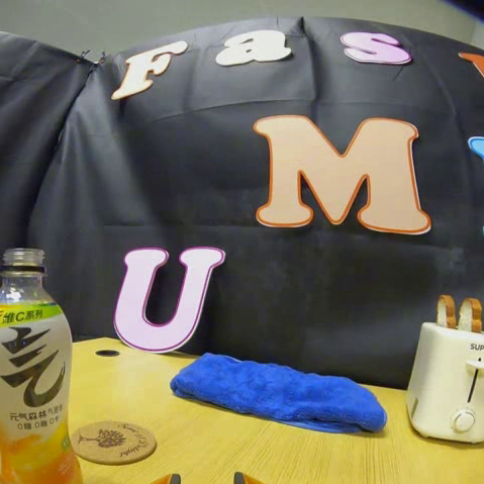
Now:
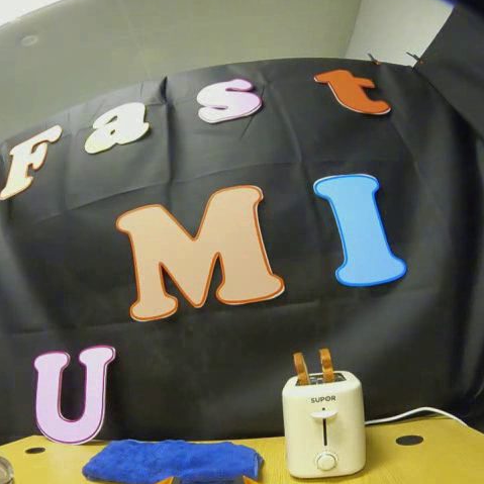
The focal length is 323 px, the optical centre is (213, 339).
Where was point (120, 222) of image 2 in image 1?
[258, 125]
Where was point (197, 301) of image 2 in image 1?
[335, 217]
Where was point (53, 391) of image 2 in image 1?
[141, 290]
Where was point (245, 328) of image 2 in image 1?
[379, 259]
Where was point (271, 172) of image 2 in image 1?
[425, 117]
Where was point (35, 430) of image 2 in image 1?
[110, 331]
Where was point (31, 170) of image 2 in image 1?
[151, 75]
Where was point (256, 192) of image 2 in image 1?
[411, 129]
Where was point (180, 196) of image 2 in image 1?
[327, 114]
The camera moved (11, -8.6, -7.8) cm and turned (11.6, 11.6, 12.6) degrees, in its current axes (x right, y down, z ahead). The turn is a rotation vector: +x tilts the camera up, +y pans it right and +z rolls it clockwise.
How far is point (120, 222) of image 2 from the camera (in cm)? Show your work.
Same point in image 1: (258, 125)
Lens distortion: too large to triangulate
Estimated depth ~ 83.0 cm
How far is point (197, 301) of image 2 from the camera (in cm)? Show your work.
Same point in image 1: (335, 217)
Lens distortion: too large to triangulate
Estimated depth ~ 77.0 cm
